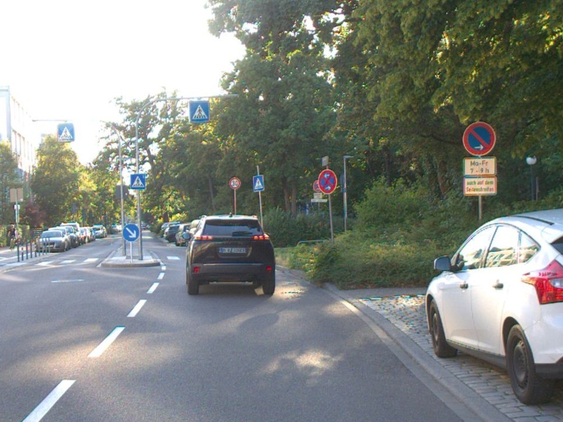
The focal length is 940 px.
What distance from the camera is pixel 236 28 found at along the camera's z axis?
1060 inches

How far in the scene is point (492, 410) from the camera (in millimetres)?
7581

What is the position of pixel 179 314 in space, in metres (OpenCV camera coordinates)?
(-1.61, 1.57, 14.75)

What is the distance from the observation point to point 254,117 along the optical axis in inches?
2051

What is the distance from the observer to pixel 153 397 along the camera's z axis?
796 cm

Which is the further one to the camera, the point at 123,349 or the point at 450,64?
the point at 450,64

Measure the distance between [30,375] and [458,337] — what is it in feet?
14.2

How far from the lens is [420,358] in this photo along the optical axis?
10.4 meters

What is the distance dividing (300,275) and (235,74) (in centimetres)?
3797

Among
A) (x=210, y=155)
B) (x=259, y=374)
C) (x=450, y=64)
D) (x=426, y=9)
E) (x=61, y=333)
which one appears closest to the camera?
(x=259, y=374)

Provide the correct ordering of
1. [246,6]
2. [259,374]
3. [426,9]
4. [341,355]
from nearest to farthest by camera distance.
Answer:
1. [259,374]
2. [341,355]
3. [426,9]
4. [246,6]

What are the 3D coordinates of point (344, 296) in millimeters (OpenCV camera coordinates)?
(1185, 1556, 17972)

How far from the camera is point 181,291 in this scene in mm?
19156

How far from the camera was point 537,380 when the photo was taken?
7750mm

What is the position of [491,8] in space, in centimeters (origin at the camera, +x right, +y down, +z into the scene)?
(282, -260, 1294)

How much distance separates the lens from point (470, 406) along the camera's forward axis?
7.83 m

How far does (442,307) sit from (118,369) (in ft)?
11.4

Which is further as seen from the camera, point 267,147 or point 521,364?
point 267,147

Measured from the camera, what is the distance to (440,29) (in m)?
15.4

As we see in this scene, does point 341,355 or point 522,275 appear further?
point 341,355

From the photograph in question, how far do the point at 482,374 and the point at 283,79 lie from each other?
141ft

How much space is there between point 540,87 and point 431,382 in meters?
11.5

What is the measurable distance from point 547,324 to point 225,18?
63.8ft
